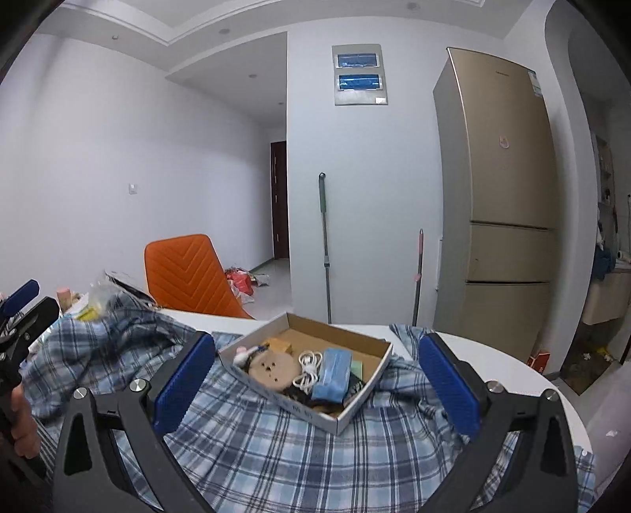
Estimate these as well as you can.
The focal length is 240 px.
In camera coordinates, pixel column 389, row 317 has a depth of 150.0cm.
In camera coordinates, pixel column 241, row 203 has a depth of 330.9cm.
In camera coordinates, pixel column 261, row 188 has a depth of 390.6cm.
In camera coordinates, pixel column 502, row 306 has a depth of 84.2cm.
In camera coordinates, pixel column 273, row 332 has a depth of 48.2cm.
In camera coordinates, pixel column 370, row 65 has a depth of 113.7cm.
